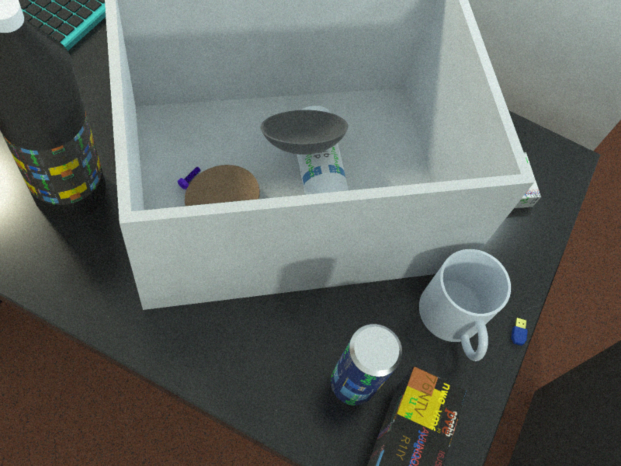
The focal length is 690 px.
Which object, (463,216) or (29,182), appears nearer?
(463,216)

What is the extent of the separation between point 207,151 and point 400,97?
28.9 centimetres

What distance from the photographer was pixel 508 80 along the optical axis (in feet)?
3.516

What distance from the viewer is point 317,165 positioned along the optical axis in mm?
857

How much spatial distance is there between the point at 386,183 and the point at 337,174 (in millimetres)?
94

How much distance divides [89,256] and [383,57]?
0.460 metres

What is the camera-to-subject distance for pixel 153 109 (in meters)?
0.928

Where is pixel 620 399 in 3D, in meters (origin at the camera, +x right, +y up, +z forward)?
(0.554, -0.298, 1.233)

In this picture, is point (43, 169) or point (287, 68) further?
point (287, 68)

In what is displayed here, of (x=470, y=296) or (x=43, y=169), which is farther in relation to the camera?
(x=470, y=296)

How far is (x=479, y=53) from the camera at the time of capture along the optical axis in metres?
0.752

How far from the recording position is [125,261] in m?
0.829

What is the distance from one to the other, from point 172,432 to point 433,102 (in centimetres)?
105.2

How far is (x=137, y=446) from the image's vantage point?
156.5 centimetres

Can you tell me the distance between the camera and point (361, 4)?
2.719 feet

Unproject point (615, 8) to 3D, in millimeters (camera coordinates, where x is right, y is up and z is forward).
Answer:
(395, 290, 892)

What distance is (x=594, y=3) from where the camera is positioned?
0.900 meters
